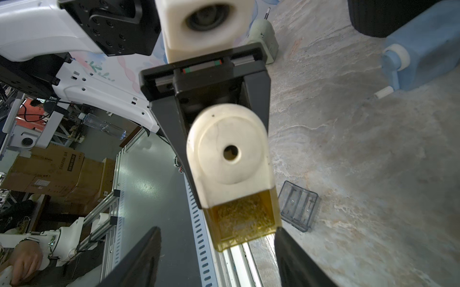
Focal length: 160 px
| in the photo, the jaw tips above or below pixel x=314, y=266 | Above. |
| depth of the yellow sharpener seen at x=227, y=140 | 83 millimetres. |
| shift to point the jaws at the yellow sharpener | Right: 3 millimetres, up: 52 millimetres. |
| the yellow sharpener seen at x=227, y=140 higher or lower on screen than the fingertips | Higher. |
